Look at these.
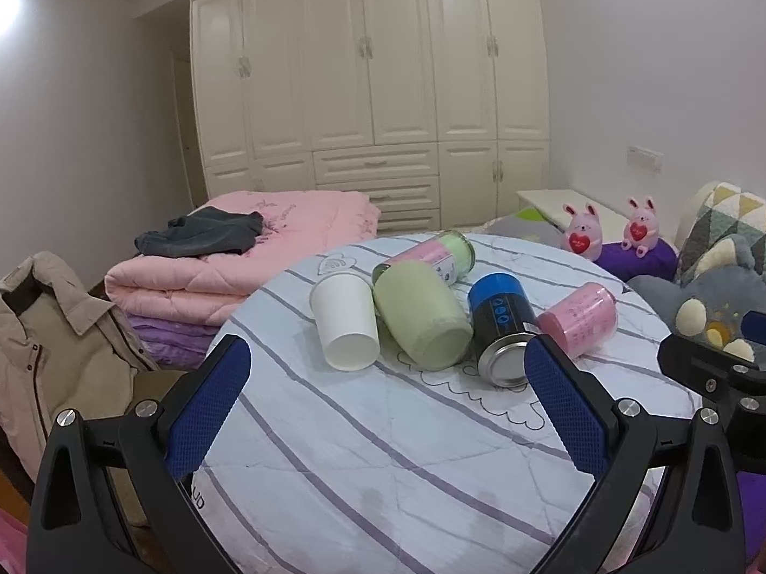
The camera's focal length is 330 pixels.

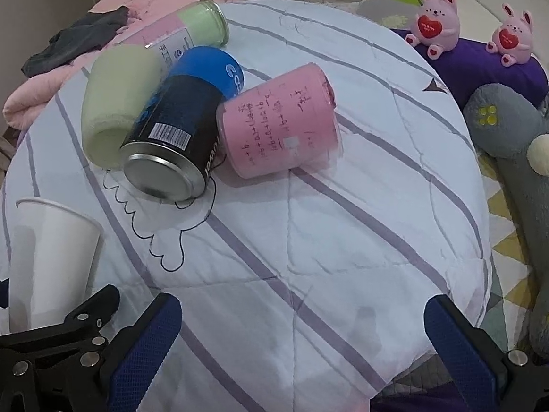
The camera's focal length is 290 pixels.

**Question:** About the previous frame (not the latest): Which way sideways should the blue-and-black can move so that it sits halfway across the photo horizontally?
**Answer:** left

